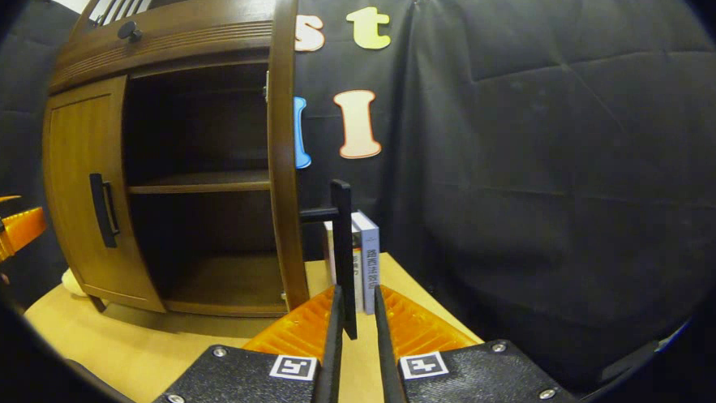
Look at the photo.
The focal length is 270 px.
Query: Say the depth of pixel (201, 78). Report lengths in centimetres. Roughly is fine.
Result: about 36 centimetres
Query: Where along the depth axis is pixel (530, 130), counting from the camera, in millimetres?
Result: about 557 millimetres
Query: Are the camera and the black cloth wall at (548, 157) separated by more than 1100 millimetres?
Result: no
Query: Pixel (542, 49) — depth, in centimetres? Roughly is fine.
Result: about 46 centimetres
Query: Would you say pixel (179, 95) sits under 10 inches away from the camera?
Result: no
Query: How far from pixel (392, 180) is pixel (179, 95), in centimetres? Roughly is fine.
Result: about 94 centimetres
